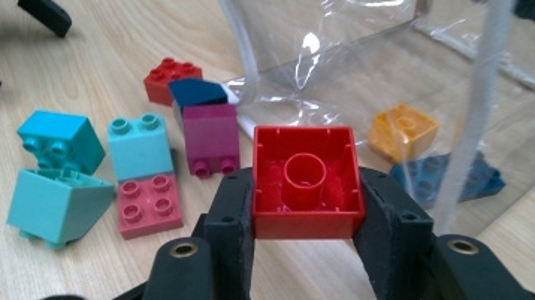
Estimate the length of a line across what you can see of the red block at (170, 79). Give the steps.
Actual size ≈ 3.9 cm
Endpoints: (149, 98), (188, 63)
Size in the image = √((188 − 149)² + (98 − 63)²) = 52 px
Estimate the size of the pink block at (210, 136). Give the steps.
Actual size ≈ 4.1 cm
Endpoints: (208, 104), (214, 171)
Size in the image = √((214 − 208)² + (171 − 104)²) = 67 px
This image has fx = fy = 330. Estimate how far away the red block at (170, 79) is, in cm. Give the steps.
Distance = focal length × actual size ÷ size in the image = 330 × 3.9 ÷ 52 = 24.8 cm
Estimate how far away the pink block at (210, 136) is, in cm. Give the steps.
Distance = focal length × actual size ÷ size in the image = 330 × 4.1 ÷ 67 = 20.2 cm
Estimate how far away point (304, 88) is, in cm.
26.7
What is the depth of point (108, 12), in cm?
33.7
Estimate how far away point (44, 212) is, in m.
0.156
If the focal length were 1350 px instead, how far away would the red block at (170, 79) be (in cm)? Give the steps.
Distance = focal length × actual size ÷ size in the image = 1350 × 3.9 ÷ 52 = 101.2 cm
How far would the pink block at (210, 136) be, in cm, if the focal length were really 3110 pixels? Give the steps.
Distance = focal length × actual size ÷ size in the image = 3110 × 4.1 ÷ 67 = 190.3 cm
